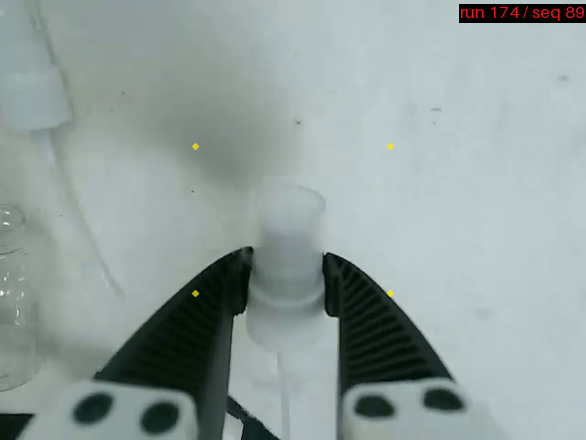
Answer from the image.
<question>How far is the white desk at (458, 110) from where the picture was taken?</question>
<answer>13.3 cm</answer>
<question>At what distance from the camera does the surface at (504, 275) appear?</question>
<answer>17.1 cm</answer>
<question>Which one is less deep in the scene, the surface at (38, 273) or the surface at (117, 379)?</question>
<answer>the surface at (117, 379)</answer>
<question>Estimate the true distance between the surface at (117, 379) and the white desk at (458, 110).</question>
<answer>12.0 cm</answer>
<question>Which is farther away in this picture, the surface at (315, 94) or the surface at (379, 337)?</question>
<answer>the surface at (315, 94)</answer>
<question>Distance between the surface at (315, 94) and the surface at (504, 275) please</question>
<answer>10.7 cm</answer>
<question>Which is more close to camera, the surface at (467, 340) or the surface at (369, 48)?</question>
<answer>the surface at (369, 48)</answer>
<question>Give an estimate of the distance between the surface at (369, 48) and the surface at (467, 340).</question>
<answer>14.2 cm</answer>
